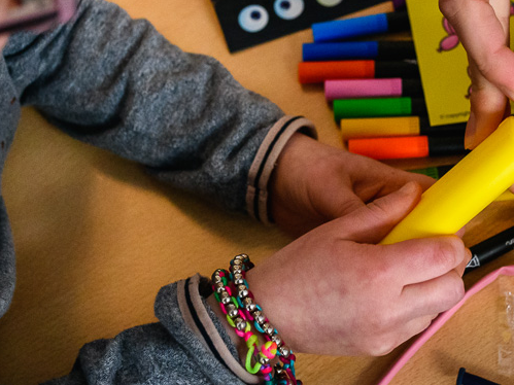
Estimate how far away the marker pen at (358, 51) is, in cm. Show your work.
Opposite edges: (302, 51), (415, 49)
Actual size parallel to the image plane ≈ 9.1 cm
Size in pixels = √((415 − 302)² + (51 − 49)²) = 113 px
Focal length ≈ 790 px
Depth = focal length × actual size ÷ size in pixels = 790 × 9.1 ÷ 113 = 63.6 cm
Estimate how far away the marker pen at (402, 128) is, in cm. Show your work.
Opposite edges: (340, 129), (465, 123)
Actual size parallel to the image plane ≈ 9.4 cm
Size in pixels = √((465 − 340)² + (129 − 123)²) = 125 px
Depth = focal length × actual size ÷ size in pixels = 790 × 9.4 ÷ 125 = 59.4 cm
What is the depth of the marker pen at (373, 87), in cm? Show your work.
Opposite edges: (324, 90), (421, 86)
Actual size parallel to the image plane ≈ 7.5 cm
Size in pixels = √((421 − 324)² + (90 − 86)²) = 97 px
Depth = focal length × actual size ÷ size in pixels = 790 × 7.5 ÷ 97 = 61.1 cm
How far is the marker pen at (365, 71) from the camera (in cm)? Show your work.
Opposite edges: (298, 73), (417, 65)
Actual size parallel to the image plane ≈ 9.4 cm
Size in pixels = √((417 − 298)² + (73 − 65)²) = 119 px
Depth = focal length × actual size ÷ size in pixels = 790 × 9.4 ÷ 119 = 62.4 cm
